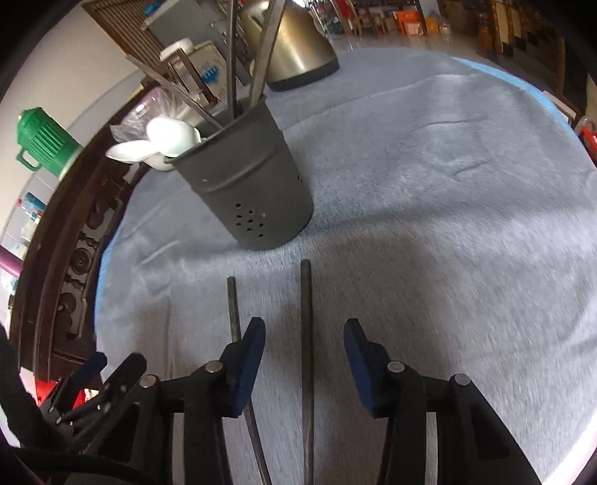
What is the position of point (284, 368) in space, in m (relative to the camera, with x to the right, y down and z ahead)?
(-0.012, 0.072, 0.144)

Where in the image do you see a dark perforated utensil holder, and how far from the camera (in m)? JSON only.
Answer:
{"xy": [254, 187], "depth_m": 0.134}

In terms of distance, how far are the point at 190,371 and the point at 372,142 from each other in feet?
0.908

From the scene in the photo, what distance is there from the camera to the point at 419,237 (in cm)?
14.4

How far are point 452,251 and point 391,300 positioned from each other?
0.055 metres

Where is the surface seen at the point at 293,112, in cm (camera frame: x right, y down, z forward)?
(-1.4, -22.2, 28.6)

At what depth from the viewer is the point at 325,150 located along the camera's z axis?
0.713 feet

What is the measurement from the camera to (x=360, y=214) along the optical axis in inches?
6.69

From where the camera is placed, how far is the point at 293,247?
17.9cm

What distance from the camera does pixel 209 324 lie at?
0.184 metres

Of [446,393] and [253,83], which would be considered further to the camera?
[253,83]

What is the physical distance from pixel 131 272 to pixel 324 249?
30.1cm

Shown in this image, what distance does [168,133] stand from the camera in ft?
0.389

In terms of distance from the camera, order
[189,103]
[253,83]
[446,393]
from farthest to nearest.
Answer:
1. [189,103]
2. [253,83]
3. [446,393]

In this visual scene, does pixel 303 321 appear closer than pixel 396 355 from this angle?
No

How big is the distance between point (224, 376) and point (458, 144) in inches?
9.89

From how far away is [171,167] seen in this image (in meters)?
0.367

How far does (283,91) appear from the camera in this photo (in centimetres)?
34.7
